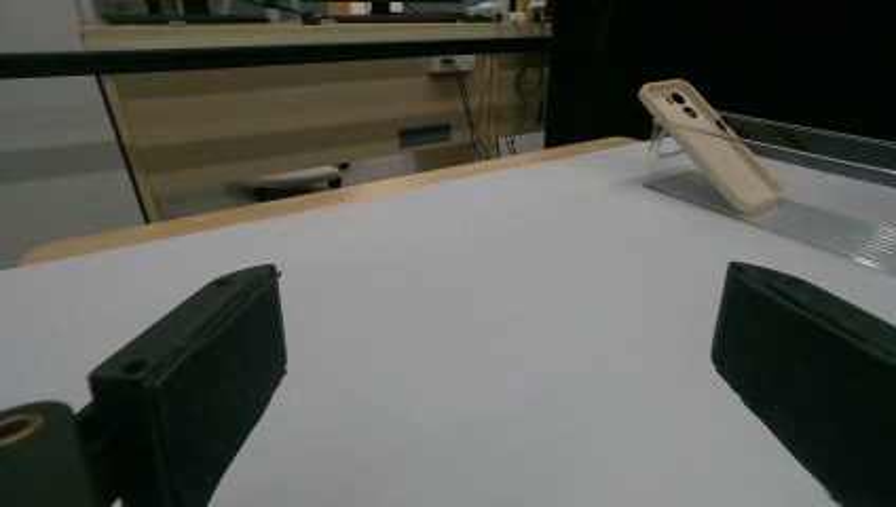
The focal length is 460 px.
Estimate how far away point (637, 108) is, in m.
1.341
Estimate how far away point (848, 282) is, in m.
0.328
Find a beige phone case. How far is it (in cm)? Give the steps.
Position in the image: (711, 146)
Opposite edges: (653, 82), (765, 205)
Size in the image = √((765 − 653)² + (205 − 82)²) = 166 px
True size ≈ 17.2 cm
Distance from the camera = focal length × true size ÷ size in the image = 460 × 17.2 ÷ 166 = 47.7 cm
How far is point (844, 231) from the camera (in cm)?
40.2
